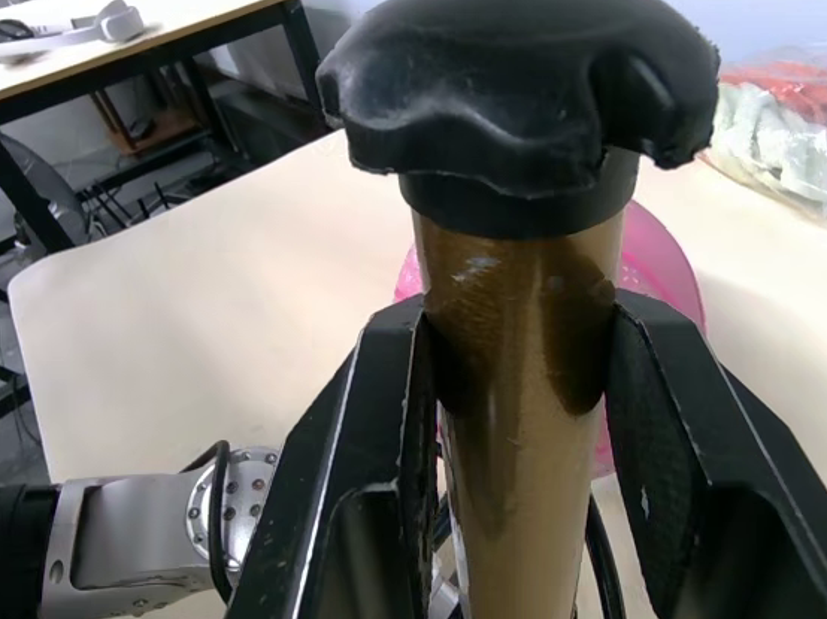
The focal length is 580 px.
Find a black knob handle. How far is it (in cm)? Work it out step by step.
Position in the image: (509, 88)
Edges: (324, 102), (714, 102)
Size in the image = 714 − 324 = 390 px
Physical size ≈ 4.3 cm
Distance from the camera = focal length × physical size / size in the image = 580 × 4.3 / 390 = 6.4 cm
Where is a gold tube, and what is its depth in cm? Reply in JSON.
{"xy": [517, 309], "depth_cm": 7.4}
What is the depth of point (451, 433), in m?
0.094
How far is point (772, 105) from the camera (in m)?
0.544
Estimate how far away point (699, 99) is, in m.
0.062
